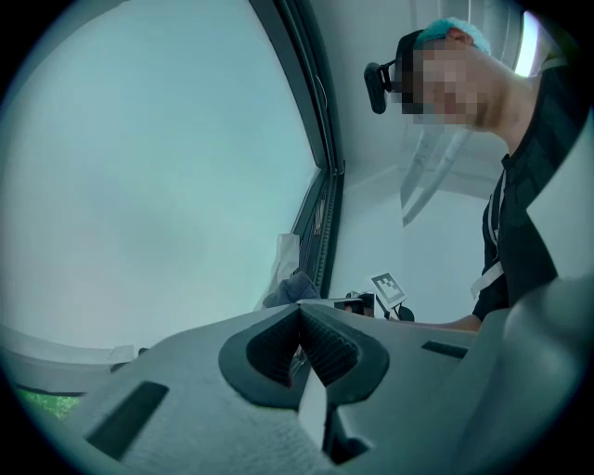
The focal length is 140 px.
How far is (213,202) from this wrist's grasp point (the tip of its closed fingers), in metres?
0.25

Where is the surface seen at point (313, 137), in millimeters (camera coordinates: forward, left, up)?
(472, -59, 372)

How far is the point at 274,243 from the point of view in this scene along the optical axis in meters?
0.47

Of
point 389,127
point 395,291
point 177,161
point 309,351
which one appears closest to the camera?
point 309,351

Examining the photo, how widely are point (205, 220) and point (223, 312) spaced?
0.25 meters

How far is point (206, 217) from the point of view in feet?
0.79

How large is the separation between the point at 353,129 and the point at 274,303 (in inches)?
27.80

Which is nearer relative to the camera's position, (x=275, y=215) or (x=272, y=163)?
(x=272, y=163)

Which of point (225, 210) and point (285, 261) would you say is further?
point (285, 261)

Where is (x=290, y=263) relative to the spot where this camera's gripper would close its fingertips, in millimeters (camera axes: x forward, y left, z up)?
(362, 31, -47)

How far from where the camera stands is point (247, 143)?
10.76 inches

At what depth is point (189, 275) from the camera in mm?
227

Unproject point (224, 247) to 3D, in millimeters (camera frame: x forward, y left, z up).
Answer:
(295, 167, -28)

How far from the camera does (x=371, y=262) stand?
18.96 inches

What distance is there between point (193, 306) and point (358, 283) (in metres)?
0.50

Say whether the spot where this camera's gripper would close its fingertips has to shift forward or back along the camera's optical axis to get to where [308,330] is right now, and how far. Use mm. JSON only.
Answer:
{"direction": "back", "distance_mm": 21}

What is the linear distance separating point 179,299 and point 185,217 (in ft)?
0.52

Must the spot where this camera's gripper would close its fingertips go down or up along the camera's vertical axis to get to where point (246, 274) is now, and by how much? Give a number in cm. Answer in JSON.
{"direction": "down", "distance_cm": 5.9}

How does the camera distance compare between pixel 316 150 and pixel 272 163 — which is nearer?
pixel 272 163

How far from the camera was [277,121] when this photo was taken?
32.9 cm

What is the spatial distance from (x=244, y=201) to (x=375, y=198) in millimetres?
534

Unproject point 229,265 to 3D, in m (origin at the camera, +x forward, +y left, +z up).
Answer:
(0.319, 0.167, -0.076)

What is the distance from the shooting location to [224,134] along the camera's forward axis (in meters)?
0.22

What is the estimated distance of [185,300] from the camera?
8.64 inches

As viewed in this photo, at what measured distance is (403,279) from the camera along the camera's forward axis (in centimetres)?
42.6

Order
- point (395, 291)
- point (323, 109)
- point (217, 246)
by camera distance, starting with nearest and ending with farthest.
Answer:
point (395, 291) → point (217, 246) → point (323, 109)

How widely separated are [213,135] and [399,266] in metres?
0.65
